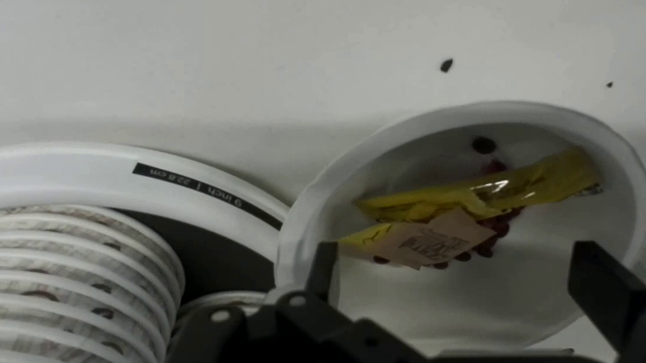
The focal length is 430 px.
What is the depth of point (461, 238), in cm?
20.5
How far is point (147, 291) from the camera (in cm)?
17.6
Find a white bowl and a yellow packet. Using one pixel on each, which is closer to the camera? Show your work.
White bowl: at (492, 304), depth ≈ 23.7 cm
Yellow packet: at (541, 183), depth ≈ 17.1 cm
Comparison: 17.1 < 23.7
Closer: yellow packet
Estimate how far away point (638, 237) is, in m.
0.177
